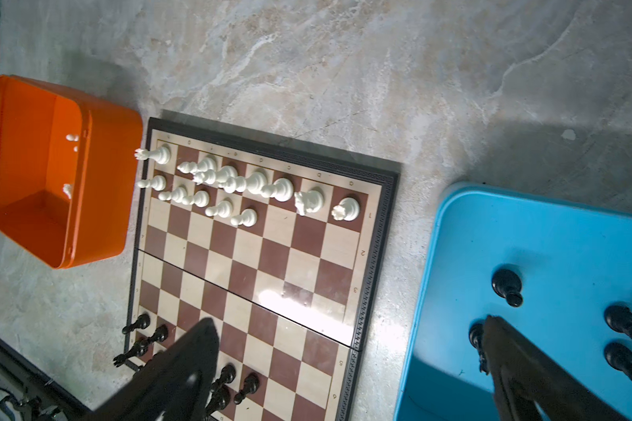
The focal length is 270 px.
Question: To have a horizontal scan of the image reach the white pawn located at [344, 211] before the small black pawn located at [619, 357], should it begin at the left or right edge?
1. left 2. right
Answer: 1. left

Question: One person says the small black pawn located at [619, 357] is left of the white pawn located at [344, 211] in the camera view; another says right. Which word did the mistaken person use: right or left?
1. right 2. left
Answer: 2. left

